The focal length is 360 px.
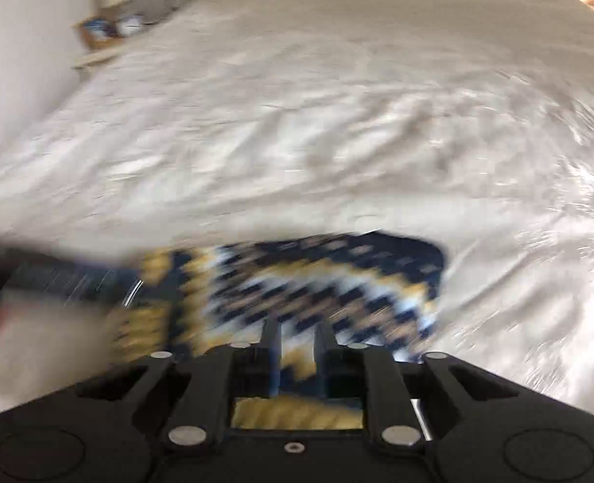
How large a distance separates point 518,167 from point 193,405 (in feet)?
1.256

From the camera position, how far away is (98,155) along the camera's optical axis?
0.458 m

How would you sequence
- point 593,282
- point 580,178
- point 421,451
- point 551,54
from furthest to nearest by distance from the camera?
1. point 551,54
2. point 580,178
3. point 593,282
4. point 421,451

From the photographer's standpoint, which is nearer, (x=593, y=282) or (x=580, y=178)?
(x=593, y=282)

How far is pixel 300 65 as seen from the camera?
567mm

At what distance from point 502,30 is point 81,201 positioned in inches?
33.91

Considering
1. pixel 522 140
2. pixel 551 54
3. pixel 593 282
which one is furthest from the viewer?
pixel 551 54

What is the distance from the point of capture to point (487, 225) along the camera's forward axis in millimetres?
288

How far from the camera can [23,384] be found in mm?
240

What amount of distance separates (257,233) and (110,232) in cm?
16.0

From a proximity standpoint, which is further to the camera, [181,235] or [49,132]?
[49,132]

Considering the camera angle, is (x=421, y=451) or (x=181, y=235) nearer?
(x=421, y=451)

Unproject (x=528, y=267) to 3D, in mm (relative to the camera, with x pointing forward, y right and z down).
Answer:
(254, 188, 21)

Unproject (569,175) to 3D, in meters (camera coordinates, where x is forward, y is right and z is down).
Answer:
(0.312, 0.297, -0.072)

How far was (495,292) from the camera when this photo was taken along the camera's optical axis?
249 mm

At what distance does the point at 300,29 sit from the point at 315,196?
55.8 cm

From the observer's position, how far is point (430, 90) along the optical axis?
0.458 meters

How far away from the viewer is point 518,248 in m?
0.267

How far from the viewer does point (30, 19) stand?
975mm

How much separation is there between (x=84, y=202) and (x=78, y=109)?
13.57 inches

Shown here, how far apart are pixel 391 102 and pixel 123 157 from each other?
36.2 centimetres

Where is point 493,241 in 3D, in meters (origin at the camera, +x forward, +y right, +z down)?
(0.277, 0.166, 0.000)

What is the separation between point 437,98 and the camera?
0.441 m
